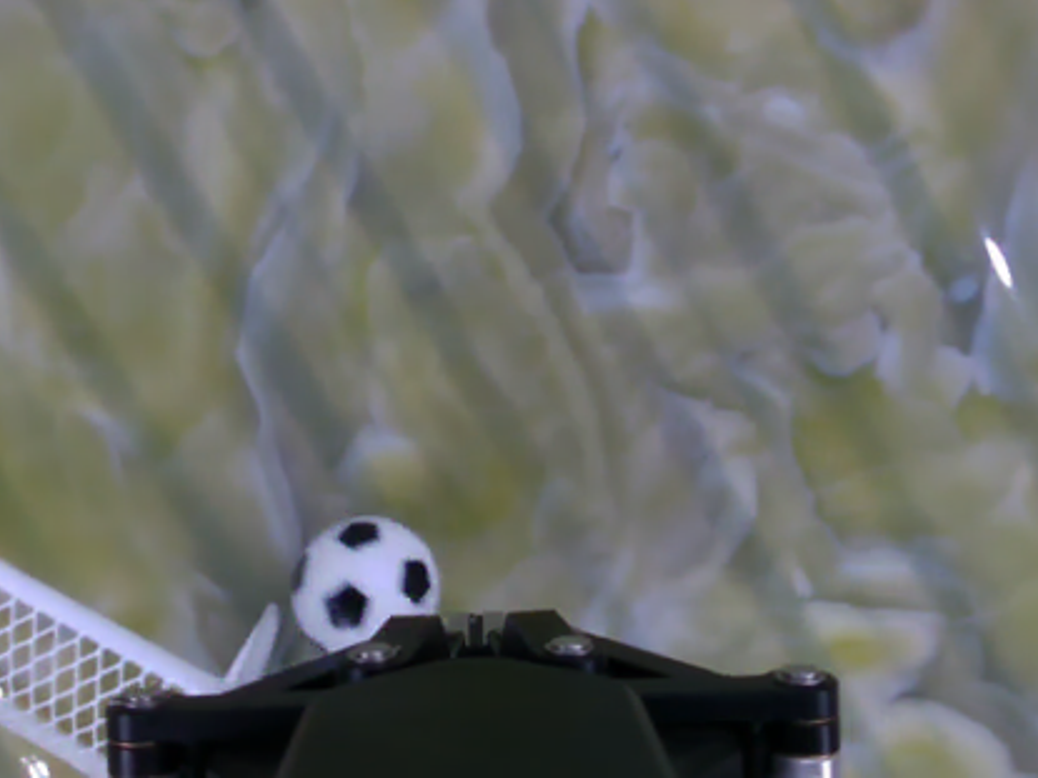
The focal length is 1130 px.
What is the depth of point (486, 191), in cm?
28.5
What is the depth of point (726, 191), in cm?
28.7
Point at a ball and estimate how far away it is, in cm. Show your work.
Pixel: (366, 566)
Opposite edges: (293, 604), (428, 552)
Size in pixels = sqrt((428 - 293)^2 + (604 - 552)^2) = 145 px
True size ≈ 3.6 cm
Distance = focal length * true size / size in pixels = 1130 * 3.6 / 145 = 28.1 cm
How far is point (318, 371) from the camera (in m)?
0.291
